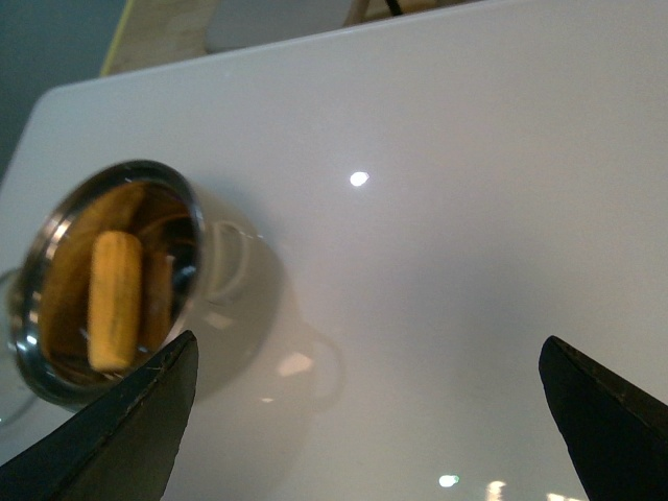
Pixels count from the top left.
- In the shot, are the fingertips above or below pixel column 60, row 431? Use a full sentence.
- In the shot, the fingertips are above pixel column 60, row 431.
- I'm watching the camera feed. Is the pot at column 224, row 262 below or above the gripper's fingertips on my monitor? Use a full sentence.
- The pot at column 224, row 262 appears above the gripper's fingertips in the image.
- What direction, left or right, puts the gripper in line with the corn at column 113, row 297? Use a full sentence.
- The corn at column 113, row 297 lies to the gripper's left.
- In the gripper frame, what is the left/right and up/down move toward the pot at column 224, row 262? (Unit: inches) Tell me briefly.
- Shift 4.1in left and 4.6in down.
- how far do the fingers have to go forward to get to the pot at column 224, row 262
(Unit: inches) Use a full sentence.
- The fingertips would draw level with the pot at column 224, row 262 after a forward move of 9.2in.
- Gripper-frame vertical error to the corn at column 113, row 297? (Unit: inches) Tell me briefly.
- Move 7.2in down.
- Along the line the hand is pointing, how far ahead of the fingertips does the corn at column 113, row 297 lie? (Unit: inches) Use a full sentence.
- Along where the gripper points, the separation between its tips and the corn at column 113, row 297 is 10.7in.
